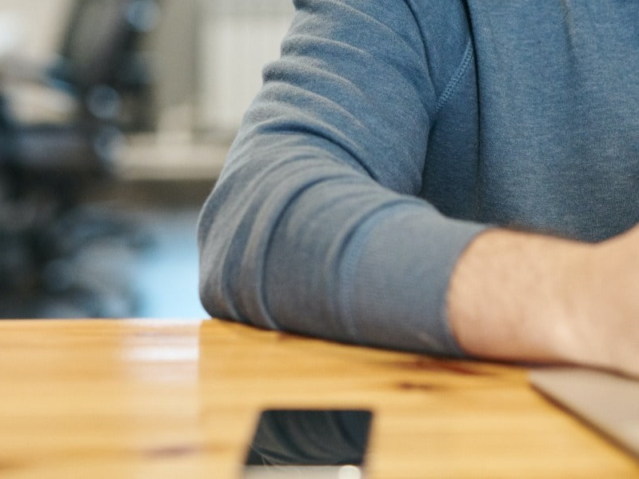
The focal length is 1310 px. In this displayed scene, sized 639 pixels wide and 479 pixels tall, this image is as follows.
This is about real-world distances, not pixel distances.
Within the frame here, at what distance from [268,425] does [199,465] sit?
57 millimetres

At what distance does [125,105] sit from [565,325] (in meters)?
3.16

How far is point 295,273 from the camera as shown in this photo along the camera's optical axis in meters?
0.72

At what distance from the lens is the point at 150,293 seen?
12.2 ft

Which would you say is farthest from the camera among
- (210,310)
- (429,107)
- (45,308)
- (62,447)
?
(45,308)

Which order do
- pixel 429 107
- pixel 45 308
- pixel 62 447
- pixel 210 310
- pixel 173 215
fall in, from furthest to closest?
pixel 173 215
pixel 45 308
pixel 429 107
pixel 210 310
pixel 62 447

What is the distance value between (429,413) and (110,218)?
381 centimetres

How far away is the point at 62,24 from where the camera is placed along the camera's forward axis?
5189 mm

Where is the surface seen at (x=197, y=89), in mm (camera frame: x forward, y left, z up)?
(5398, 495, 616)

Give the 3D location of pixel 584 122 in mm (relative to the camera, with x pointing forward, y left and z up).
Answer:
(1029, -211, 93)

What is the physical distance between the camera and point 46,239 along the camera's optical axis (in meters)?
3.89

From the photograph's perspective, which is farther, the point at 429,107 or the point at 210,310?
the point at 429,107

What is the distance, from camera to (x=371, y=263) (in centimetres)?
69

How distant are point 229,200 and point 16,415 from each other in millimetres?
242

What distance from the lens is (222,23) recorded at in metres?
5.37

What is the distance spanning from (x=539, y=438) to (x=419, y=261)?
6.0 inches

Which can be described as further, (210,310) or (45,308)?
(45,308)

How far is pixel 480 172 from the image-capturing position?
106cm

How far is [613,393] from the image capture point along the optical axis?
59cm

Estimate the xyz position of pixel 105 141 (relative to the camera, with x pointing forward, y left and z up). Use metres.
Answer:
(3.62, 0.58, 0.27)

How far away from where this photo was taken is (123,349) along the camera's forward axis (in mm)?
734

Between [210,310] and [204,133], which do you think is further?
[204,133]

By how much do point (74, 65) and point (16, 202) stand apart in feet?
1.93
